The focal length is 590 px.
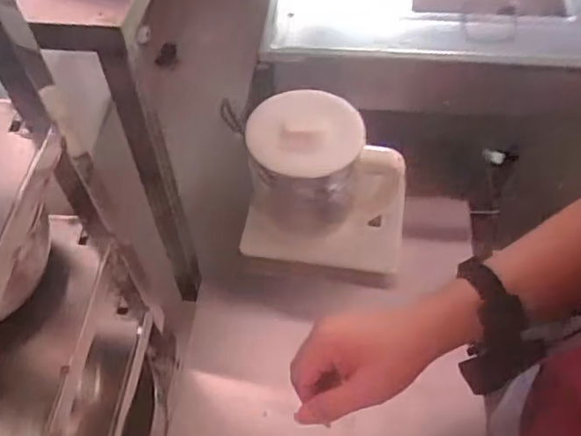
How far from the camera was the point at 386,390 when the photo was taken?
490mm

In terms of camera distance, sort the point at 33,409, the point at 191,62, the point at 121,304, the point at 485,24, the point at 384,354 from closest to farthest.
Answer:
the point at 384,354
the point at 33,409
the point at 121,304
the point at 485,24
the point at 191,62

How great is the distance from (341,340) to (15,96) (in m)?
0.32

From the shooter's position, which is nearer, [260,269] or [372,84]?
[260,269]

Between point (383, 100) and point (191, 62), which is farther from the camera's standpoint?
point (191, 62)

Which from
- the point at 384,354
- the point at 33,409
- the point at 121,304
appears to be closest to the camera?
the point at 384,354

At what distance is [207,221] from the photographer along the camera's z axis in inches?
41.13

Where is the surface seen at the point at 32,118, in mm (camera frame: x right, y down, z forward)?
(-196, -75, 444)

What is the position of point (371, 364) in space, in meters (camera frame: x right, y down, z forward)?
(0.067, 0.120, 0.491)

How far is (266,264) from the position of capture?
0.91 m

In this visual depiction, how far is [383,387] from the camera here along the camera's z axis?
490 mm

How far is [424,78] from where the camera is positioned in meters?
1.13

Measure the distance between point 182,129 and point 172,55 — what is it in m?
0.59

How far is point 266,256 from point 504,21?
2.075 ft

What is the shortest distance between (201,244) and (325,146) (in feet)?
1.26

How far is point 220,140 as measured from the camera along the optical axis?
3.192 ft

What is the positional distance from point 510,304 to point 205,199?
625mm

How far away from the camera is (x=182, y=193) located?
996 mm

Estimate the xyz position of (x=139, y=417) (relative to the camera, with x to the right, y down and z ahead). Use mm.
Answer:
(-192, 255, 751)

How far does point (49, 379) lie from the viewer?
601 millimetres

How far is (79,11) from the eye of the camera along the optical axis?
0.71m

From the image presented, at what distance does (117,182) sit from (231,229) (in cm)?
23.0
